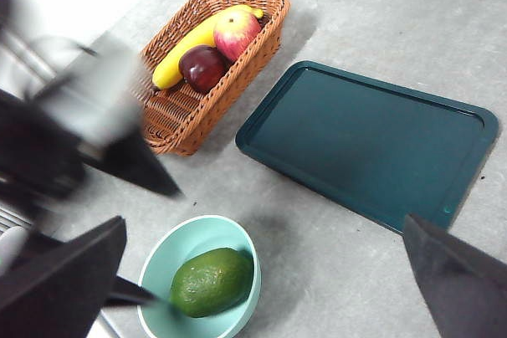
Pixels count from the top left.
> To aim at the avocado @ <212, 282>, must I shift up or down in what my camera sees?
down
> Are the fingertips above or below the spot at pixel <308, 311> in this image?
above
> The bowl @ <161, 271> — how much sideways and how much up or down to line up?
left 0.103 m / down 0.189 m
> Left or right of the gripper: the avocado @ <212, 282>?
left
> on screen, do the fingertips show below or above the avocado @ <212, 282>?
above
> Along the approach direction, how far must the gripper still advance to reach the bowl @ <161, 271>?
0.198 m
